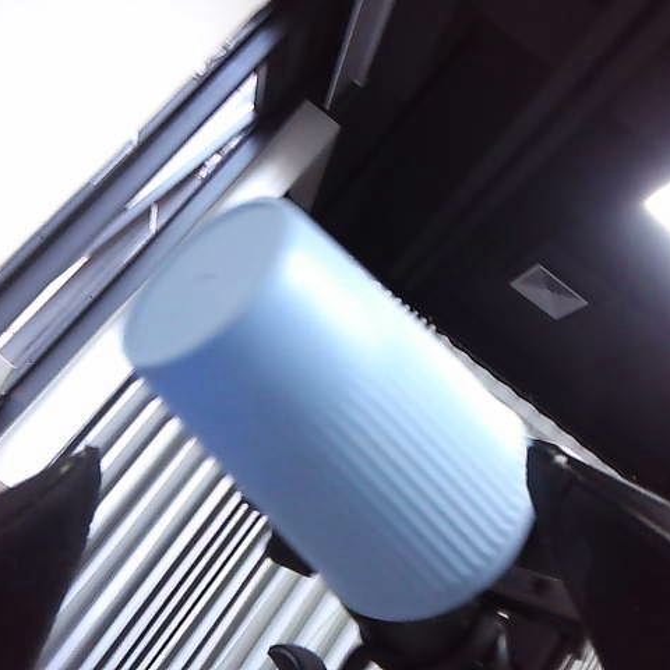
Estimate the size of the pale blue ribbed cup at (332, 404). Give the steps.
True size ≈ 16.5 cm
Endpoints: (182, 241), (495, 580)
Size in pixels = √((495 - 182)² + (580 - 241)²) = 461 px
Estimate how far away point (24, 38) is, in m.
1.121
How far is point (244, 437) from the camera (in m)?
0.206
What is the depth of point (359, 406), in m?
0.199
